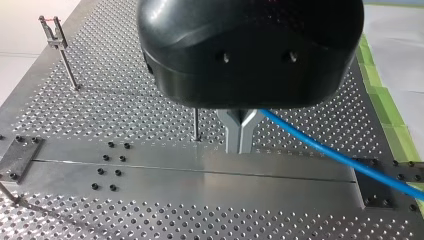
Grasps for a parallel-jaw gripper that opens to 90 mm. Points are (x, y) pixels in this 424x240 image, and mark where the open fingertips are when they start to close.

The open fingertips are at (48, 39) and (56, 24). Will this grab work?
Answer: Yes

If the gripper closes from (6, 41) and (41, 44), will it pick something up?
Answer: No

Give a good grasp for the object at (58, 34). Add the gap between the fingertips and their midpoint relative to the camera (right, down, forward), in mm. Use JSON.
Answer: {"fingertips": [[36, 30], [70, 34]], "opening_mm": 69, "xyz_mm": [-306, -179, 579]}

